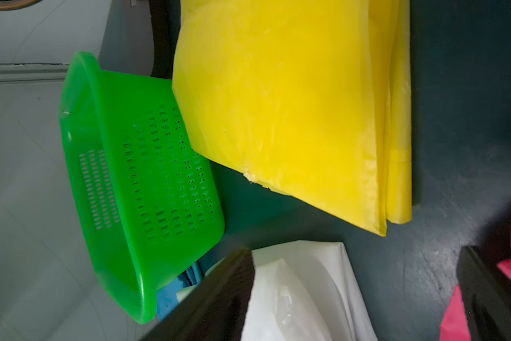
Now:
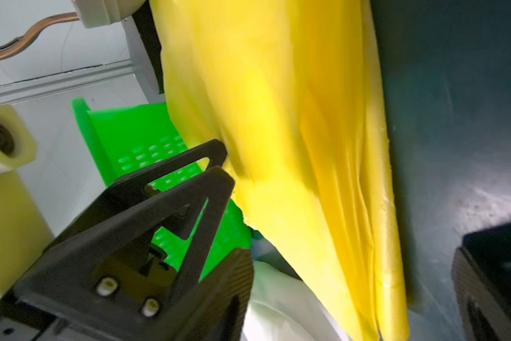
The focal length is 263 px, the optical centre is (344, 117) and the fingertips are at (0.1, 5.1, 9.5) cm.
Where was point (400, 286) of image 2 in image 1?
[409, 164]
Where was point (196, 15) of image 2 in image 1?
out of view
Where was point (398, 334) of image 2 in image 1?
[404, 212]
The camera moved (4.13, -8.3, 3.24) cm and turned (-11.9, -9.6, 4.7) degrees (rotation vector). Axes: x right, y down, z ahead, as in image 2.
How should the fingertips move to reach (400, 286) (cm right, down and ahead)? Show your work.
Match in image 1: (409, 164)
Lens distortion: small
Without the rotation = (409, 164) rotated by (11.9, 9.6, -4.7) degrees = (459, 102)
Parallax in y = 102 - 286 = -184 px
Pixels from centre = 102 - 117 = -15 px
Depth = (focal length · move down - pixels from centre · move ahead) / parallax = (263 · (-8.3) - (-15) · 3.24) / (-184) = (-2182.9 - (-48.6)) / (-184) = -2134.3 / (-184) = 11.6 cm
Right of the camera ≈ 2.5 cm
Down from the camera ≈ 6.9 cm
From the fingertips = (right, down, depth) - fingertips = (2.5, 6.9, 11.6) - (0.1, 5.1, 9.5) = (2.4, 1.8, 2.1) cm
Between the fingers? no
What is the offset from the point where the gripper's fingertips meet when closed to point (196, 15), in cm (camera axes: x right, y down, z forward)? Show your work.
Match in image 1: out of view, so can't triangulate
Depth by eye ≈ 15.3 cm
Right of the camera ≈ -8.6 cm
Down from the camera ≈ -5.6 cm
From the fingertips = (right, down, depth) - fingertips = (-8.6, -5.6, 15.3) - (0.1, 5.1, 9.5) = (-8.7, -10.7, 5.8) cm
Between the fingers? no
